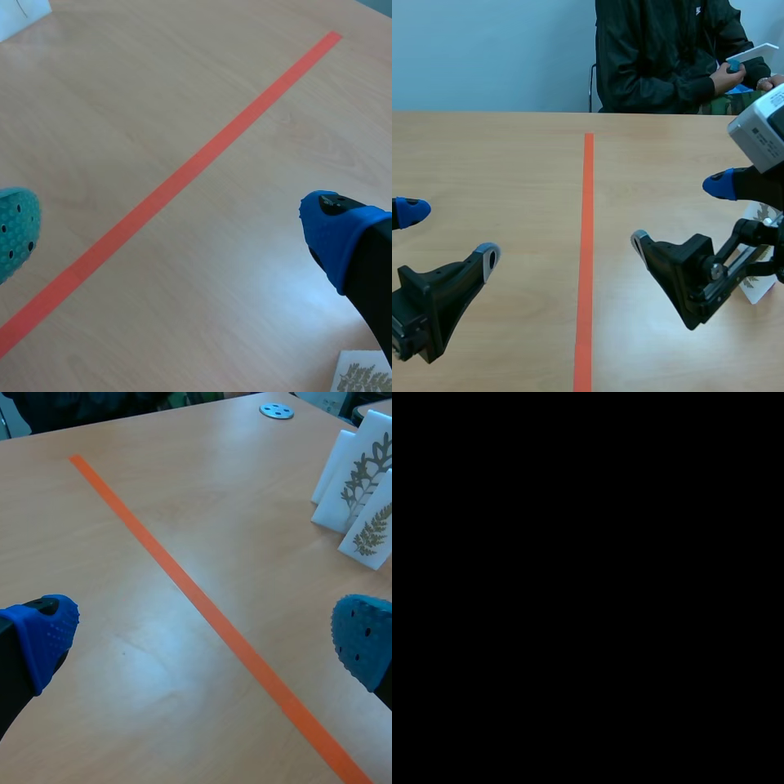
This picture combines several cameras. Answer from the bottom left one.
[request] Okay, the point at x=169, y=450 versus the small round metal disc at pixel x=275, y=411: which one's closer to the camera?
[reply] point at x=169, y=450
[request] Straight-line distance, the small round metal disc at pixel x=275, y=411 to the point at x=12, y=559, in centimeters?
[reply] 58.5
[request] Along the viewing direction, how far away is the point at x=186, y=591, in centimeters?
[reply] 34.5
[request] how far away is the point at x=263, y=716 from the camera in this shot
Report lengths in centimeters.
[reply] 27.0
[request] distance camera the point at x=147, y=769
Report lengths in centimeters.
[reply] 23.3
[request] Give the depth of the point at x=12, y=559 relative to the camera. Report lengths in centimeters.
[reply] 34.2
